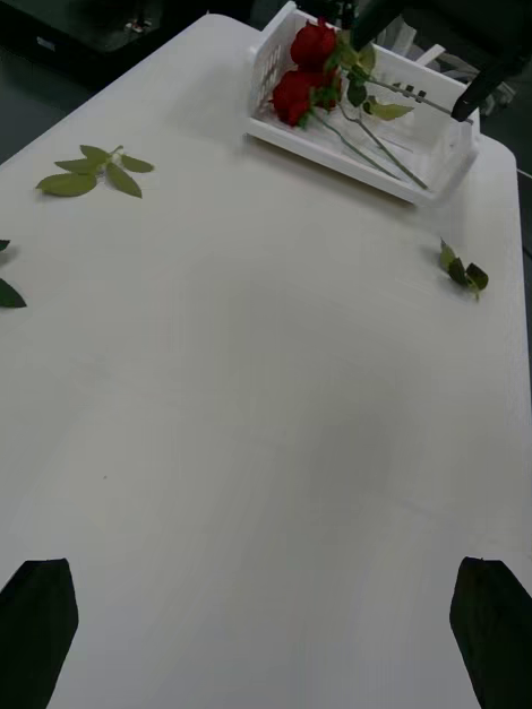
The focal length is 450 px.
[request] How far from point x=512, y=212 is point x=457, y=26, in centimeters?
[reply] approx. 57.6 cm
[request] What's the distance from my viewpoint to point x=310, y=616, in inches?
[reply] approx. 14.3 in
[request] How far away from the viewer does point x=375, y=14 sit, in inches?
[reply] approx. 13.2 in
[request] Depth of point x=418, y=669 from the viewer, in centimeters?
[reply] approx. 36.3 cm
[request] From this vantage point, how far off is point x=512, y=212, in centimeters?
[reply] approx. 80.7 cm
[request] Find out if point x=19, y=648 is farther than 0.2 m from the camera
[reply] no
